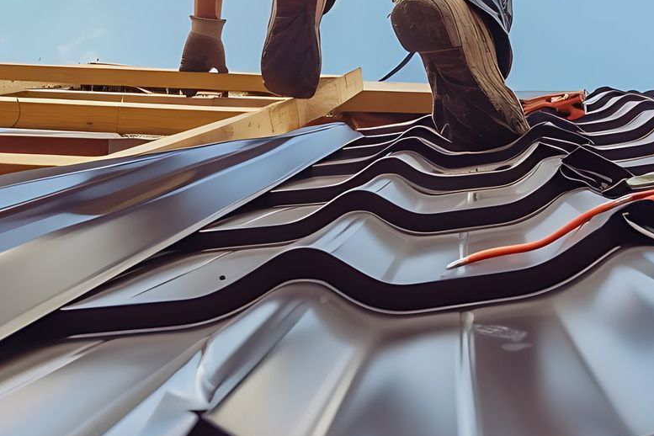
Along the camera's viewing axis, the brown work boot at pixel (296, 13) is 149.1 cm out.
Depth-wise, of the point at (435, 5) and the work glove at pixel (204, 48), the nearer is the point at (435, 5).
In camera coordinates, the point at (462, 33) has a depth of 118.9 cm.
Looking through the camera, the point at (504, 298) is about 76.7 cm away.
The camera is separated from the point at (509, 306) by 76.0 cm.
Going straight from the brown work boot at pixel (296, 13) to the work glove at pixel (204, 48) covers 73.2 cm.
